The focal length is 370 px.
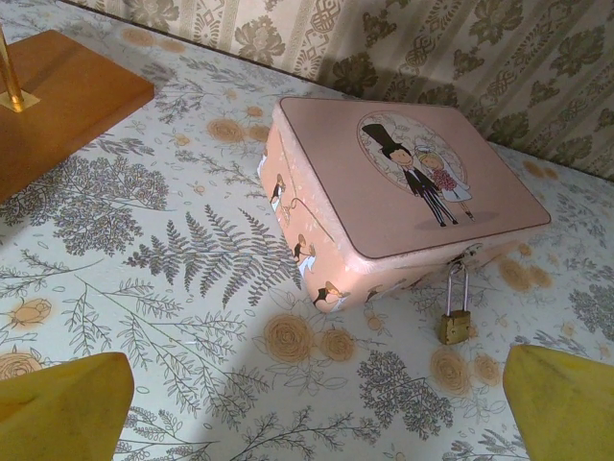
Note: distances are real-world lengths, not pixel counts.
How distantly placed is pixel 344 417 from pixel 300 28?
0.461m

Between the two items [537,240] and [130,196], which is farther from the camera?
[537,240]

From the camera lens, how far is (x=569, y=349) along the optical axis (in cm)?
39.1

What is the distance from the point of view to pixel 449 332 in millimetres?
329

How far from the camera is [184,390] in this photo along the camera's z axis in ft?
0.804

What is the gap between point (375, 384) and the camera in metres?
0.294

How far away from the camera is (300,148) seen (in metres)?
0.300

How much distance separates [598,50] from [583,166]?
0.236m

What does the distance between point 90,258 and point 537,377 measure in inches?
11.39

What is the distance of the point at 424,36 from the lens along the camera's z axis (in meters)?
0.500

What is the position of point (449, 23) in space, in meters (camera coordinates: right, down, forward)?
(0.183, -0.273, 0.488)

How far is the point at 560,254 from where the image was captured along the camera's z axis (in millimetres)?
490

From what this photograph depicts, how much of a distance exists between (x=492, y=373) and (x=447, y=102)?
1.345 feet

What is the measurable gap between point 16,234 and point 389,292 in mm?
297

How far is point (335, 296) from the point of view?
0.296m

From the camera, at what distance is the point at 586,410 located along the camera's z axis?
0.221ft

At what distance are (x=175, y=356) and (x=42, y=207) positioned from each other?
0.517 ft

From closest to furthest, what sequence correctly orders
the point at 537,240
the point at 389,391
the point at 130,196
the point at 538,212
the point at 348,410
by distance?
the point at 348,410 < the point at 389,391 < the point at 130,196 < the point at 538,212 < the point at 537,240

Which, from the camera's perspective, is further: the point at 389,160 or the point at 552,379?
the point at 389,160

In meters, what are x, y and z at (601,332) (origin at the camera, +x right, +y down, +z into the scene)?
(0.334, 0.117, 0.424)

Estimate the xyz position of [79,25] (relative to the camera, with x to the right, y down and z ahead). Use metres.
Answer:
(-0.271, -0.241, 0.434)

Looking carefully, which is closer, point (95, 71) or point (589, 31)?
point (95, 71)

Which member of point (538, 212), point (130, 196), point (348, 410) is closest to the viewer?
point (348, 410)
